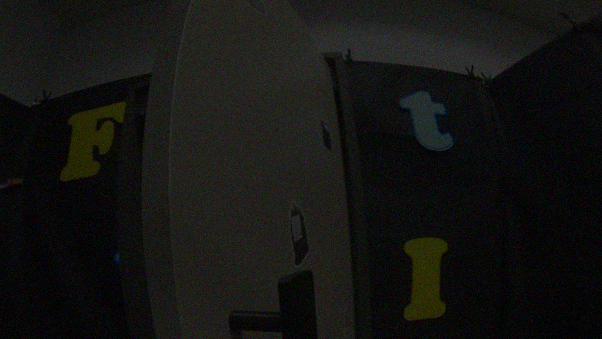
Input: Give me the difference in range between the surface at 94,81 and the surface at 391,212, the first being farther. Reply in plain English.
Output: I'd say 20.1 cm.
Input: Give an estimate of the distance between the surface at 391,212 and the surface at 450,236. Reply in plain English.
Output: Somewhere around 20.0 cm.
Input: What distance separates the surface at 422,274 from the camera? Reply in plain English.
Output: I'd estimate 80.4 cm.
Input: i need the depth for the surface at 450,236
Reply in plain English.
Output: Roughly 83.8 cm.
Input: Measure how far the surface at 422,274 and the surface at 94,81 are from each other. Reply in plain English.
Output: I get 142.4 cm.
